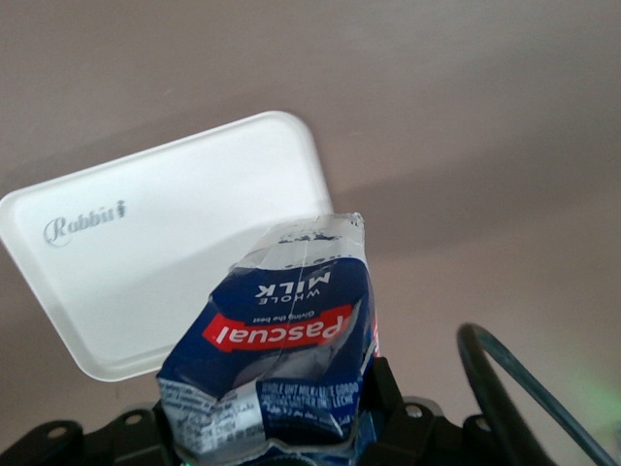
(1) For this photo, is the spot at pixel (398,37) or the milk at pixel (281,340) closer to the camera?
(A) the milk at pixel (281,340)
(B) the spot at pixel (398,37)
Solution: A
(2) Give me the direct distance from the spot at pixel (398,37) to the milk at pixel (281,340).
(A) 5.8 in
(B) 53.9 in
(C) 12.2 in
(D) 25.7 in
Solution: C
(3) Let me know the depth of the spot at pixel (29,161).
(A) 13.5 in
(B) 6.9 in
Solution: A
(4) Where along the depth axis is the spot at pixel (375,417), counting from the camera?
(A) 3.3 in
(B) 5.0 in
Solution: B
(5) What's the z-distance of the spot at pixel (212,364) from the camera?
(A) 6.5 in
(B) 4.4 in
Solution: B
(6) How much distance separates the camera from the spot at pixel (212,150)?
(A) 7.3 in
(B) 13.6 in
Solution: B
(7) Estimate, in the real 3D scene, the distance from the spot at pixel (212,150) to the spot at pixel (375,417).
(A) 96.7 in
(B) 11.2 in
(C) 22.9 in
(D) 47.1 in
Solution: B
